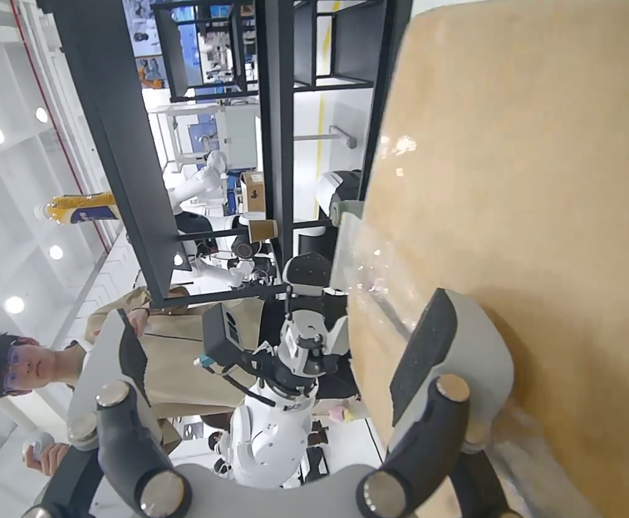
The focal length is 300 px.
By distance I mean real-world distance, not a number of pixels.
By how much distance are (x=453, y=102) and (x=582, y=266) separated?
0.211 ft

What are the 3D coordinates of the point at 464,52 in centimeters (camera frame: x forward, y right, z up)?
(9.6, 4.7, 6.4)

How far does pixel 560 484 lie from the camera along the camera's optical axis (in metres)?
0.078

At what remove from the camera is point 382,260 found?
0.150 m

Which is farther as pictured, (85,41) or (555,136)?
(85,41)

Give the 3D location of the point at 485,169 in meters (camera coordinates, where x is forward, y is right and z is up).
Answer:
(0.093, 0.051, 0.026)

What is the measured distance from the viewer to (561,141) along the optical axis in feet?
0.233

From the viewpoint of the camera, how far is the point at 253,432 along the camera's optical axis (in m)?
0.375

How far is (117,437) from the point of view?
0.061 m

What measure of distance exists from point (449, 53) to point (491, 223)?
59 mm

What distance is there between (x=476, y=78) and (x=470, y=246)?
0.051m

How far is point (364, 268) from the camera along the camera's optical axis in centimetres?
16.8

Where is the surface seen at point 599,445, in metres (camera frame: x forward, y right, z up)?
(0.069, 0.069, -0.045)

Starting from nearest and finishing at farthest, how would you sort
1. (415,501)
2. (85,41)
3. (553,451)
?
(415,501) → (553,451) → (85,41)

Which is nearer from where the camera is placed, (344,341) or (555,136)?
(555,136)

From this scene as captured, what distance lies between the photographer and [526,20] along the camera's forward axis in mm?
75

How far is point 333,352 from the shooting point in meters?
0.275

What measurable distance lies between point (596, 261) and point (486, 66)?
0.061m

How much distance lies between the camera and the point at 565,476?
0.077 meters

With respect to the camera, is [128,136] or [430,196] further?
[128,136]

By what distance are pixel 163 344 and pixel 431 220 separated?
0.906 m

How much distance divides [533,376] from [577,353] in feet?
0.051

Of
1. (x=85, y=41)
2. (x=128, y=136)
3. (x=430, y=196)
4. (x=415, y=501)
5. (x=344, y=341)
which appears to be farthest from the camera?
(x=128, y=136)
